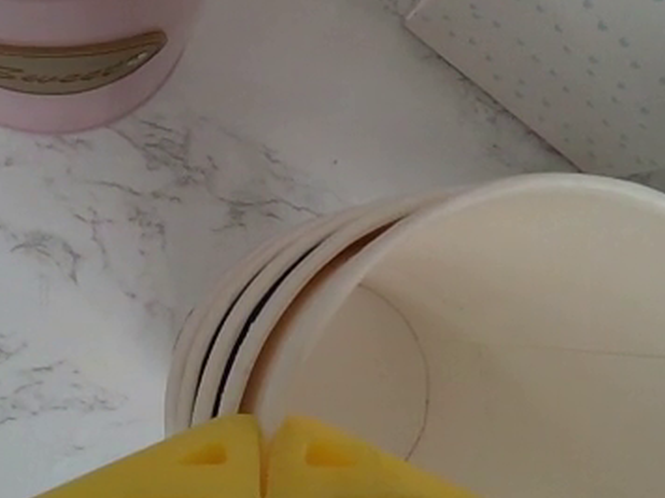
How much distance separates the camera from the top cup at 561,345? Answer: 14.9 centimetres
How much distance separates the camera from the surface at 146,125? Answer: 26.9 centimetres
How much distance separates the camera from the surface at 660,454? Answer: 13.2 centimetres
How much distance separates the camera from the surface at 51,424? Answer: 25.2 centimetres
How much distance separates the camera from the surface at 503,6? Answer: 26.4 centimetres
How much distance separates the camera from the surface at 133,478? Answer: 7.3 centimetres
